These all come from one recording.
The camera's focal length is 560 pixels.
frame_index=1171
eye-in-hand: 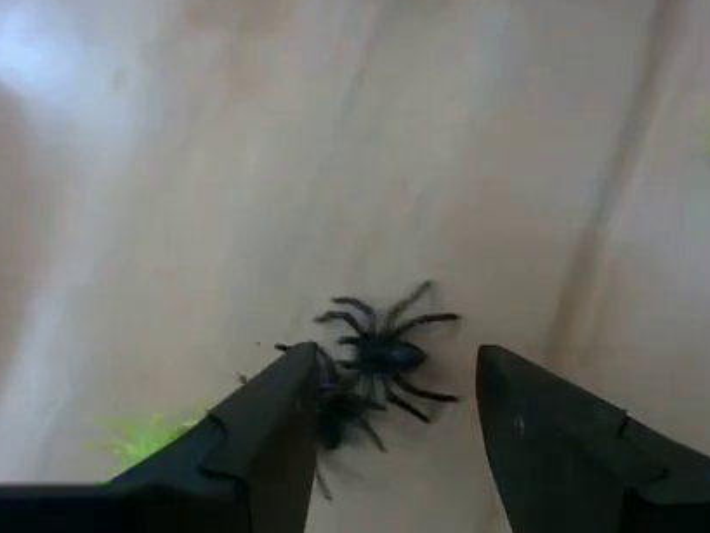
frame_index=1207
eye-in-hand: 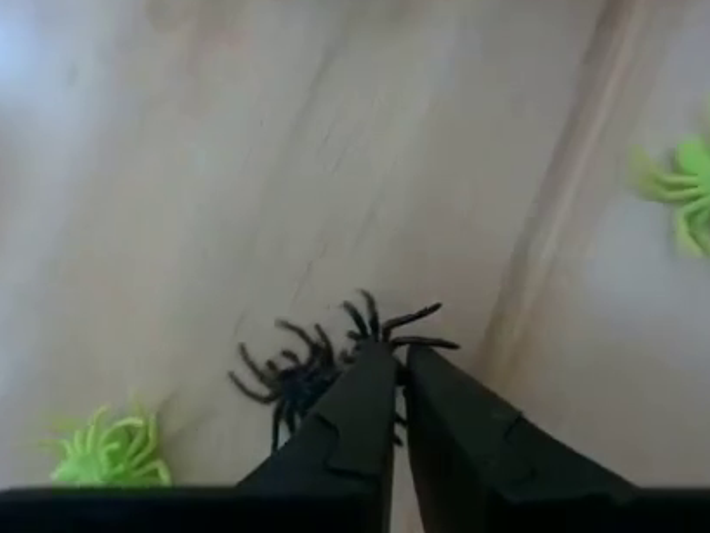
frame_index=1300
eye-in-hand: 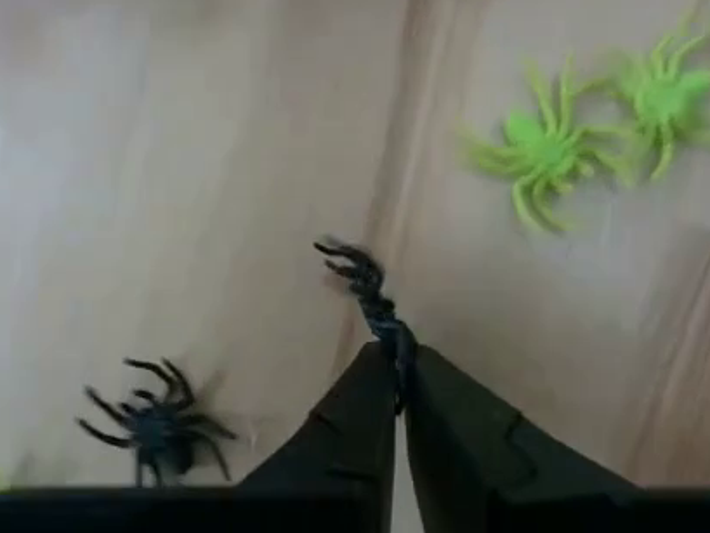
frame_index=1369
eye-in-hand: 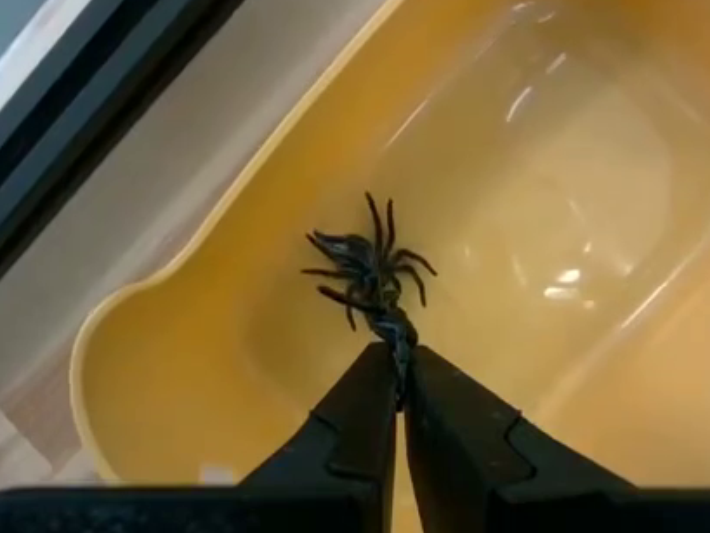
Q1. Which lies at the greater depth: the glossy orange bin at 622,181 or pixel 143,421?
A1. the glossy orange bin at 622,181

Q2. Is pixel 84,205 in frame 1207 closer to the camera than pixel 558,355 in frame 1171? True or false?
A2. false

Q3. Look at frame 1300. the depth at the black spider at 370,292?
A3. 11.5 cm

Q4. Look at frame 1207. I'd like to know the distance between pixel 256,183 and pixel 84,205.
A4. 4.6 cm

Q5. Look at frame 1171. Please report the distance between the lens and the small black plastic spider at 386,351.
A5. 12.2 cm

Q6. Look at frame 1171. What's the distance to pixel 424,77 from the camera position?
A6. 12.4 cm

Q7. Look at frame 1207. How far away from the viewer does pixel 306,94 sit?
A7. 13.3 cm

